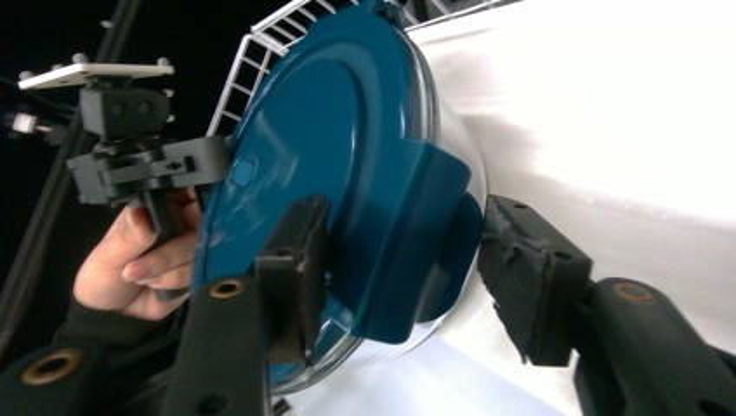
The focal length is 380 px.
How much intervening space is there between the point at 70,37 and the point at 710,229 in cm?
129.2

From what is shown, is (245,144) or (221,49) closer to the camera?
(245,144)

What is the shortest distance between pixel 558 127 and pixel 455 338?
22.1 centimetres

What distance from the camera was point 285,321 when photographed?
79 mm

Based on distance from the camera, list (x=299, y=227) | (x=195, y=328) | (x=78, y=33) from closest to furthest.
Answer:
1. (x=195, y=328)
2. (x=299, y=227)
3. (x=78, y=33)

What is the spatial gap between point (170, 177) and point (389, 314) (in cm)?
15.2

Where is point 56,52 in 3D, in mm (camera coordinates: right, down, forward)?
(-785, -396, 947)

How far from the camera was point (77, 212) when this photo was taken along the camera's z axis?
1.00m

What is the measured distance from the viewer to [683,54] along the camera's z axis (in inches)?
11.32

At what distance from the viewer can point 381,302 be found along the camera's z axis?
120 millimetres

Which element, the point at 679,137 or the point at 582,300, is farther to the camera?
the point at 679,137

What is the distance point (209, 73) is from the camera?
3.590ft

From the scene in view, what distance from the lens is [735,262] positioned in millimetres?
226

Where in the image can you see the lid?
[330,148]

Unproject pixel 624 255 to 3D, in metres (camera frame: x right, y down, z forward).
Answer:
(0.185, 0.034, 0.269)

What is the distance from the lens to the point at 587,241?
29.1 centimetres

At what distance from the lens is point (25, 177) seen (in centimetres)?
93.8

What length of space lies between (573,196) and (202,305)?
0.32 m
